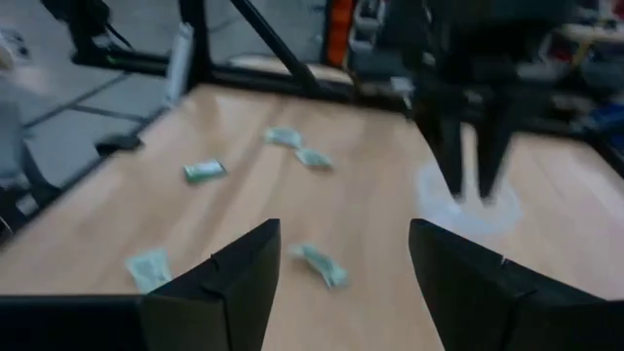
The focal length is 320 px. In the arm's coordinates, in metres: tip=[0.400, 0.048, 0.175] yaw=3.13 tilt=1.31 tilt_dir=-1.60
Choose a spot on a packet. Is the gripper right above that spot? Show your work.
Packet: pixel (320, 262)
Going straight down, the gripper lands: below the image
Offset right in the image ≈ 0.008 m
Offset up in the image ≈ 0.120 m
Image right, in the arm's axes = (cos(yaw), sin(yaw)) = (cos(3.13), sin(3.13)) = (-1.000, 0.012)
Image up, in the arm's axes = (-sin(yaw), cos(yaw)) = (-0.012, -1.000)
Move = offset right × image right + offset up × image up = 0.008 × (-1.000, 0.012) + 0.120 × (-0.012, -1.000) = (-0.009, -0.120) m
Goal = tip + move = (0.400, 0.048) + (-0.009, -0.120) = (0.391, -0.072) m
Distance to move = √((-0.009)² + (-0.120)²) = 0.120 m
Lined up (within 0.02 m)? 0.120 ≥ 0.02, so no
